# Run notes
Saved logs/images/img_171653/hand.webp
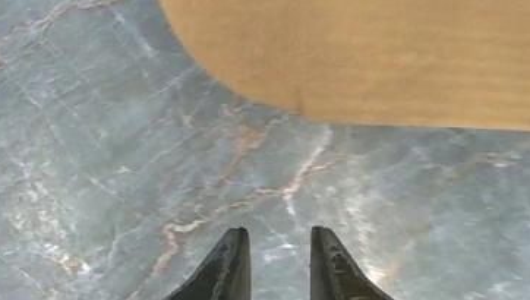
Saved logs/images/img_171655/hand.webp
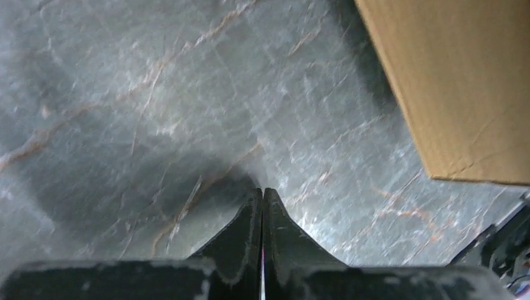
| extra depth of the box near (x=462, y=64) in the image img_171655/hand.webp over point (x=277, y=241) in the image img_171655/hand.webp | 3.0cm |
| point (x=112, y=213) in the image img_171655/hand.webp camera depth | 11.9cm |
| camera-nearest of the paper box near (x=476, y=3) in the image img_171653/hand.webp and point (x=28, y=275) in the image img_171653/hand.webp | the paper box near (x=476, y=3) in the image img_171653/hand.webp |
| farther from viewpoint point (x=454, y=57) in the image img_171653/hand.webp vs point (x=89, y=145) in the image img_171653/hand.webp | point (x=89, y=145) in the image img_171653/hand.webp |
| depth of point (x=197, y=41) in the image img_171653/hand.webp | 15.2cm |
